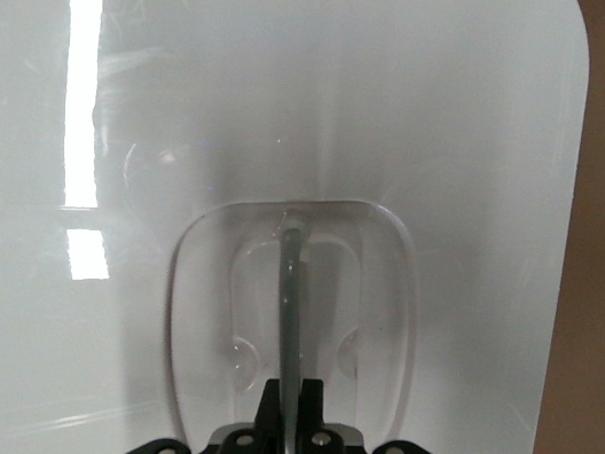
Looking from the camera, how much further away is pixel (389,435) than pixel (189,60)? Answer: About 40 mm further away.
Is pixel (540,73) at a shallower depth than pixel (242,17)? True or false? Answer: False
Estimate how far from the lens pixel (548,38) is. Answer: Estimated at 196 mm.
Need depth of pixel (61,386) from the camera. Answer: The camera is 176 mm from pixel (61,386).
Give an estimate of the distance between pixel (540,73) and pixel (390,445). Answer: Straight line: 178 mm.
What is the distance between pixel (61,386) and pixel (242,17), measured point to point? Answer: The distance is about 156 mm.
Calculate the distance from pixel (189,60) to pixel (389,435). Answer: About 179 mm, straight-line.
